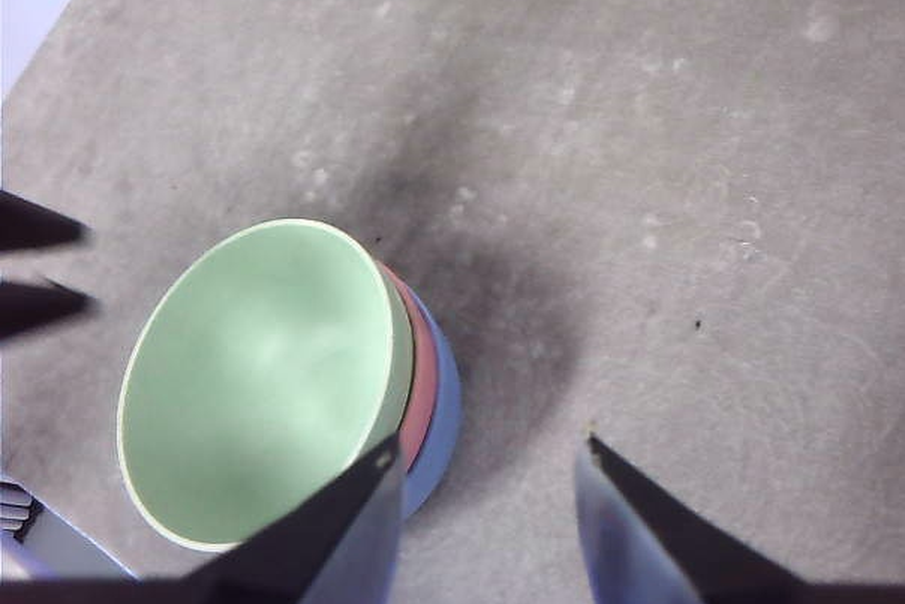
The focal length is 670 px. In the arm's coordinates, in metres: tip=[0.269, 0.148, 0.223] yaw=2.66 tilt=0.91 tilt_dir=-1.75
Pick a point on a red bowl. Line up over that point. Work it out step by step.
Red bowl: at (418, 376)
Where the gripper would land: (650, 579)
Gap right in the image ≈ -0.075 m
Gap up in the image ≈ 0.072 m
Image right, in the arm's axes = (cos(yaw), sin(yaw)) = (cos(2.66), sin(2.66)) = (-0.886, 0.463)
Image up, in the arm's axes = (-sin(yaw), cos(yaw)) = (-0.463, -0.886)
Move = gap right * image right + gap up * image up = -0.075 * (-0.886, 0.463) + 0.072 * (-0.463, -0.886) = (0.033, -0.099) m
New position = tip + move = (0.269, 0.148) + (0.033, -0.099) = (0.302, 0.049) m
Distance to move = sqrt(0.033^2 + (-0.099)^2) = 0.104 m
Already lined up (within 0.02 m)? 0.104 >= 0.02, so no
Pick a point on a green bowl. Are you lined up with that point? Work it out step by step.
Green bowl: at (253, 382)
Where the gripper would land: (650, 579)
Gap right in the image ≈ -0.193 m
Gap up in the image ≈ 0.100 m
Image right, in the arm's axes = (cos(yaw), sin(yaw)) = (cos(2.66), sin(2.66)) = (-0.886, 0.463)
Image up, in the arm's axes = (-sin(yaw), cos(yaw)) = (-0.463, -0.886)
Move = gap right * image right + gap up * image up = -0.193 * (-0.886, 0.463) + 0.100 * (-0.463, -0.886) = (0.125, -0.178) m
New position = tip + move = (0.269, 0.148) + (0.125, -0.178) = (0.394, -0.030) m
Distance to move = sqrt(0.125^2 + (-0.178)^2) = 0.218 m
Lined up (within 0.02 m)? 0.218 >= 0.02, so no
